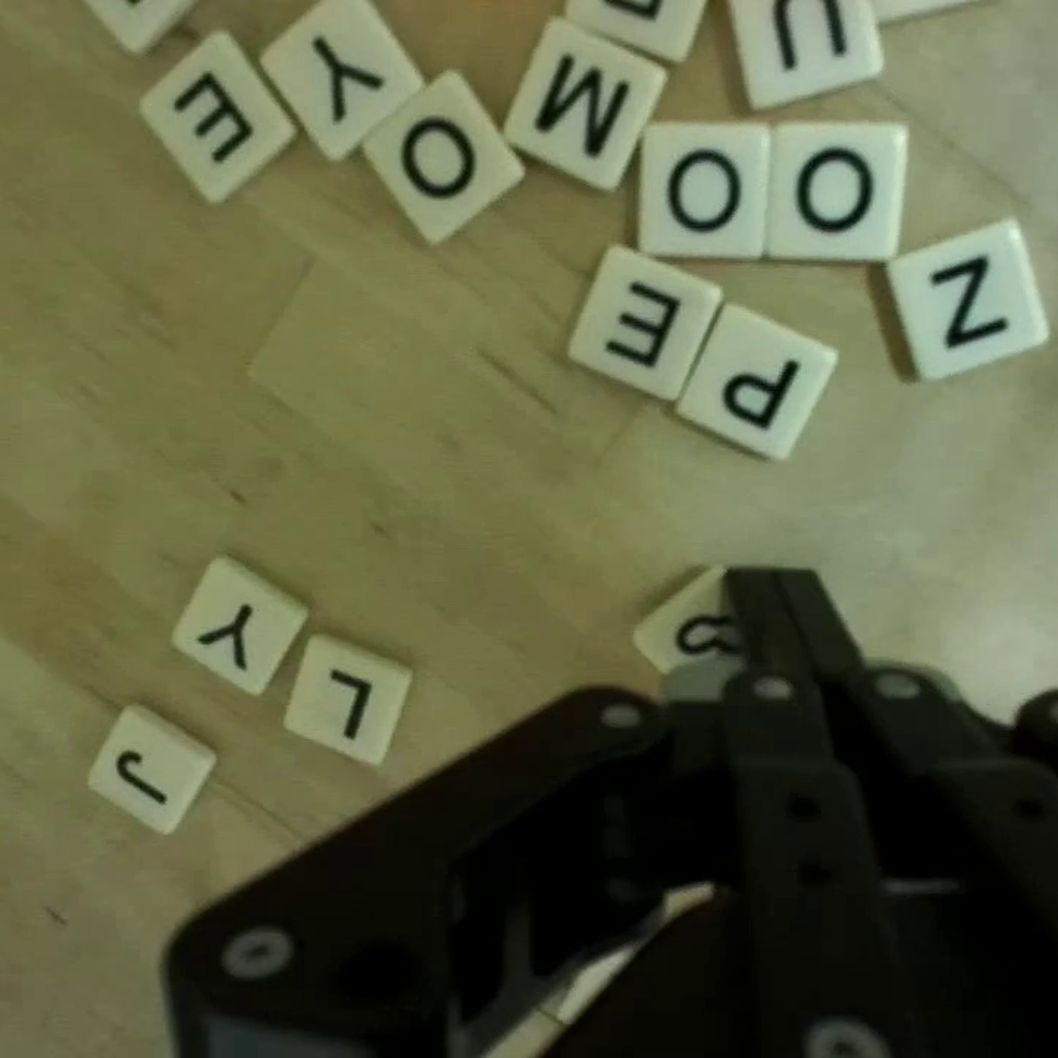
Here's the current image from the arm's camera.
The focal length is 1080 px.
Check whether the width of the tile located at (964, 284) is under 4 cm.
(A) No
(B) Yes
(B)
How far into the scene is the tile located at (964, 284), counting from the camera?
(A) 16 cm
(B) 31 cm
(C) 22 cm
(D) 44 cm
(A)
